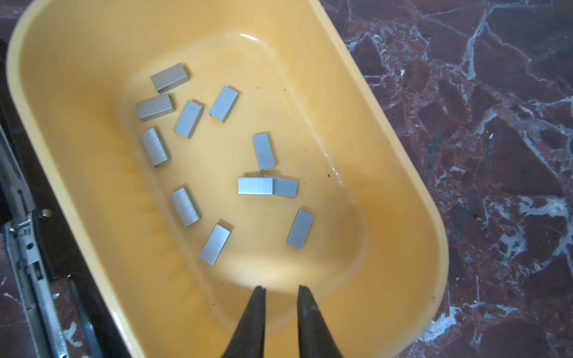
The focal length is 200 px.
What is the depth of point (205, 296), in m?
0.15
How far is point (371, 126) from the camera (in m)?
0.12
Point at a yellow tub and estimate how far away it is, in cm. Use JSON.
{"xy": [88, 50], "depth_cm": 12.9}
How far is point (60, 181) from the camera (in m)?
0.10
